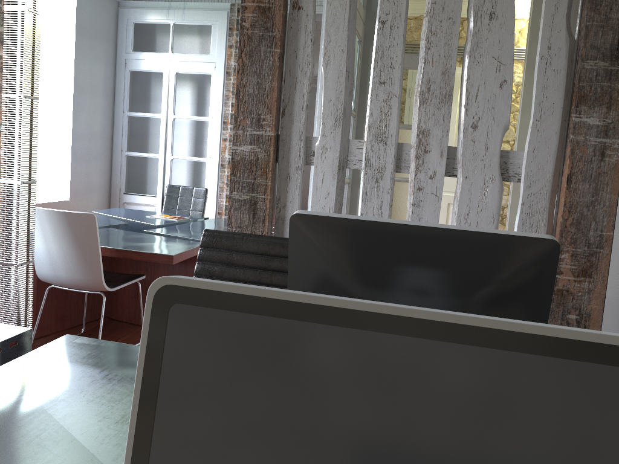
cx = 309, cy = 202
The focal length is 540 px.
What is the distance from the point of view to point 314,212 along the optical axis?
1.02 meters

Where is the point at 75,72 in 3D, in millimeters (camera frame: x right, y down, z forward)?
(-2261, -1258, 5179)

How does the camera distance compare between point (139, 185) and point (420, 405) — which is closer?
point (420, 405)

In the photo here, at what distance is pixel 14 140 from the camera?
2.49 m

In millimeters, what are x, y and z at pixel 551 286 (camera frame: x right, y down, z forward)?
(425, 149, 940)

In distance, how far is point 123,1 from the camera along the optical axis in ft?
18.9

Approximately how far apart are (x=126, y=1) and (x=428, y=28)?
15.3 ft

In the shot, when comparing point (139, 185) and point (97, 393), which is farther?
point (139, 185)

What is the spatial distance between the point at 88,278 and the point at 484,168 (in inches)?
86.6

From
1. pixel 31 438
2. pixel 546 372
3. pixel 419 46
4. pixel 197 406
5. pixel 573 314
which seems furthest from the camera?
pixel 419 46

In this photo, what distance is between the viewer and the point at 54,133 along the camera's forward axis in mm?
5249

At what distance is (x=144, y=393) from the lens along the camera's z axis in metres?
0.44

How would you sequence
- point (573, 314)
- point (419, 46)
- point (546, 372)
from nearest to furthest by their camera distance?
point (546, 372) < point (573, 314) < point (419, 46)

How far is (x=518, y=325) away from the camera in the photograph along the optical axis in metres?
0.39

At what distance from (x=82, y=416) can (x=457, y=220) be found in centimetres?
146

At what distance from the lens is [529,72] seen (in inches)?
163

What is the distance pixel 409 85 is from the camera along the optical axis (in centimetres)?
434

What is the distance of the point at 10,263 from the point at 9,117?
689 millimetres

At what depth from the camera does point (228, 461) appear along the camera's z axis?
1.39 feet

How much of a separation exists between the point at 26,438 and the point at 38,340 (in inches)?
106

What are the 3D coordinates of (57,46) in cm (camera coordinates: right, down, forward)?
(-243, -151, 517)

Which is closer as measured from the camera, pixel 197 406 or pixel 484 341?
pixel 484 341

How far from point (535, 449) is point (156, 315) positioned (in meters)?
0.31
